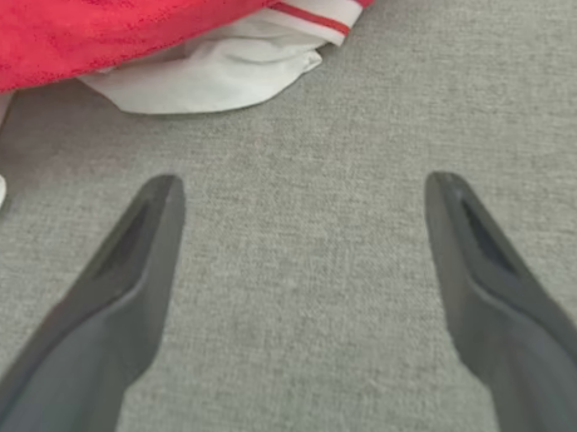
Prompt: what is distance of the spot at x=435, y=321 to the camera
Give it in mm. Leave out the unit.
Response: 169

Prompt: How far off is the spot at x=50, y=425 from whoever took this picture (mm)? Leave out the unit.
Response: 68

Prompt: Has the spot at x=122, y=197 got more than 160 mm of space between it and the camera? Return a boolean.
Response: true

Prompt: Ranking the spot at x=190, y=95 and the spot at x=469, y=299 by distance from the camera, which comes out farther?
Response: spot at x=190, y=95

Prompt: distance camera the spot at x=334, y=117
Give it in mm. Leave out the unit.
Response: 210

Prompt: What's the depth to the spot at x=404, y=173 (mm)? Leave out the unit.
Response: 194

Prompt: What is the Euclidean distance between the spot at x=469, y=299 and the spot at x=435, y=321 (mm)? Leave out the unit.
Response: 90

